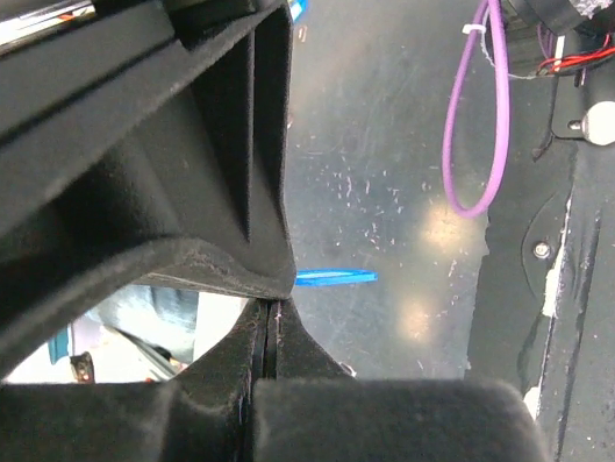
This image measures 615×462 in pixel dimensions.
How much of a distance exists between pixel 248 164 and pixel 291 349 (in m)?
0.040

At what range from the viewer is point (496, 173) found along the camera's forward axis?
302 mm

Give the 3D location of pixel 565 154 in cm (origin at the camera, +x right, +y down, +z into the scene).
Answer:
(19.6, -5.8, 35.2)

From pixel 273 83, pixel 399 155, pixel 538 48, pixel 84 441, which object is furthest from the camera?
pixel 399 155

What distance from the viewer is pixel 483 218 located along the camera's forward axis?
400mm

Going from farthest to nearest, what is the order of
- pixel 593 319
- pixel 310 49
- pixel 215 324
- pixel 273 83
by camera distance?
pixel 215 324 > pixel 310 49 > pixel 593 319 > pixel 273 83

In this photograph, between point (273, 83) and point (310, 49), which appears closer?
point (273, 83)

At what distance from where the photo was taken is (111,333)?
0.933 m

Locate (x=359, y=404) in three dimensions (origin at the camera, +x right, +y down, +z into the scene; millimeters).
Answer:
(4, 12, 32)

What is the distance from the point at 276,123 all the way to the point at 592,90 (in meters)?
0.318

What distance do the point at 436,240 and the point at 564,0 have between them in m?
0.228

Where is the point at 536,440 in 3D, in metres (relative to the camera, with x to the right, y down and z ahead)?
(0.016, 0.014, 0.032)

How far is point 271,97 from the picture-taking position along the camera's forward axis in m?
0.112

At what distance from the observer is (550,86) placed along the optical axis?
0.360 metres

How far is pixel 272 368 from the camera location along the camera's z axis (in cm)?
8.5

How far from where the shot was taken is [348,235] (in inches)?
20.30

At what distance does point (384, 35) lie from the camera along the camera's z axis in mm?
484

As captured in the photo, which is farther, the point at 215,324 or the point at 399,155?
the point at 215,324

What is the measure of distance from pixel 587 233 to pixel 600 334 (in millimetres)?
74

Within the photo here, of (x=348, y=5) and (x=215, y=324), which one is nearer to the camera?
(x=348, y=5)

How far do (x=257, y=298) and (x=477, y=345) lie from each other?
1.069ft

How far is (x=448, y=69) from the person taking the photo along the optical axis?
42.7cm

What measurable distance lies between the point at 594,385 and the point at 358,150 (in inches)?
12.03
